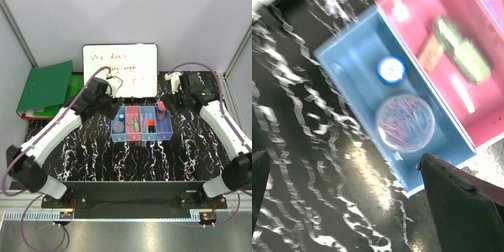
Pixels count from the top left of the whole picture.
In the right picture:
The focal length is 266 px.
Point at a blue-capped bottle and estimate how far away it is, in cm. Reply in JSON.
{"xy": [390, 69], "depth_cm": 25.4}
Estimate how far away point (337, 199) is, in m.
0.350
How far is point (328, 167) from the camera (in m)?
0.348
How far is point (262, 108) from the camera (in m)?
0.357
